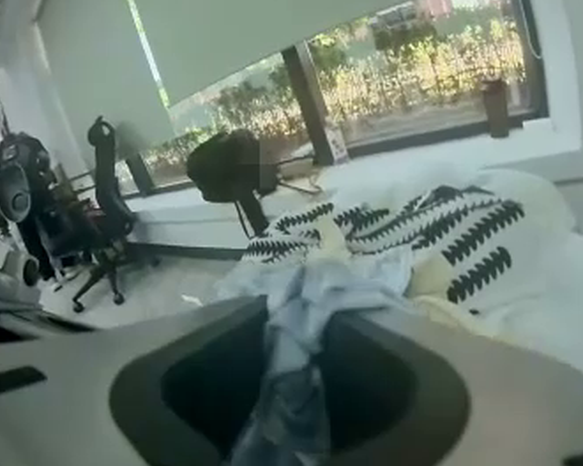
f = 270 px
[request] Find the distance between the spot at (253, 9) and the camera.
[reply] 829mm
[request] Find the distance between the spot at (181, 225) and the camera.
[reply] 1554mm
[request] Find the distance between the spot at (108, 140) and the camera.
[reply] 1536mm
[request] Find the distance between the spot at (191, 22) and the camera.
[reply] 964mm
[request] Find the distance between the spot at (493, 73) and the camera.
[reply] 721mm
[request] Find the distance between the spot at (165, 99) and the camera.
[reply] 1312mm
